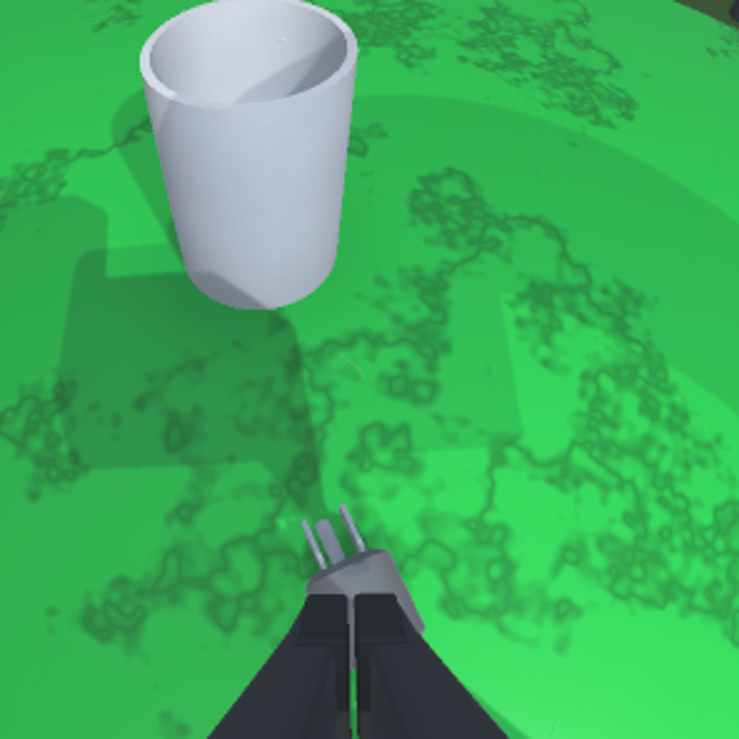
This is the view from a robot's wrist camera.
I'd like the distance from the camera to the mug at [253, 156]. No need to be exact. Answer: I'd say 16cm.
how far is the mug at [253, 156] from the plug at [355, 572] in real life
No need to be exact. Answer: 12cm
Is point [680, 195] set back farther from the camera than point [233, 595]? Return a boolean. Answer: true
